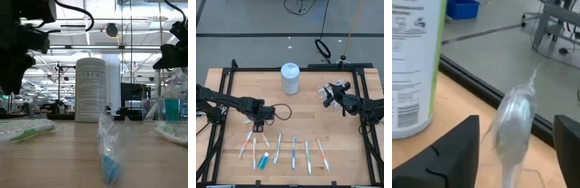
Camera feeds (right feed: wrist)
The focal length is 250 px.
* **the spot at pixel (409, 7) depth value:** 22 cm
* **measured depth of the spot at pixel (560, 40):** 316 cm
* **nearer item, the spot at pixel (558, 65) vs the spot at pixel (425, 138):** the spot at pixel (425, 138)
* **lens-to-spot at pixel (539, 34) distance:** 273 cm
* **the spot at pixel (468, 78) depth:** 44 cm
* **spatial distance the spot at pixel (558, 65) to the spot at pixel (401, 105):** 248 cm
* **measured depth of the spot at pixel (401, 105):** 29 cm
